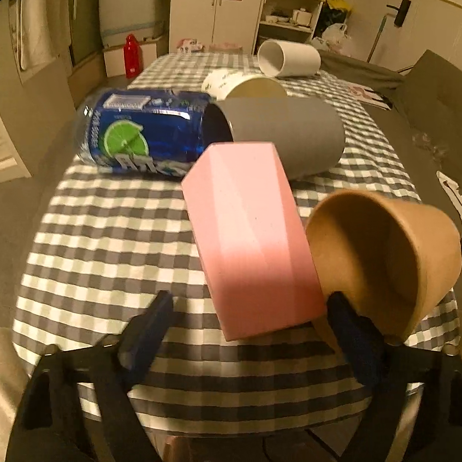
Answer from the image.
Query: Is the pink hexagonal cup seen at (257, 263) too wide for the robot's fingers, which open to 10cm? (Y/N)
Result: N
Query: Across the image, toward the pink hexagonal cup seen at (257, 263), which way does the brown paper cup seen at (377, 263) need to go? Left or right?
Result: left
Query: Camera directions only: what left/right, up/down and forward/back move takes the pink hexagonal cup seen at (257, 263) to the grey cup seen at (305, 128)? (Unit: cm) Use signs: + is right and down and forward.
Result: [3.3, -8.2, 3.6]
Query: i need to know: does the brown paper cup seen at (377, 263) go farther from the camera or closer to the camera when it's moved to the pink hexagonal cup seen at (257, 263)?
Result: closer
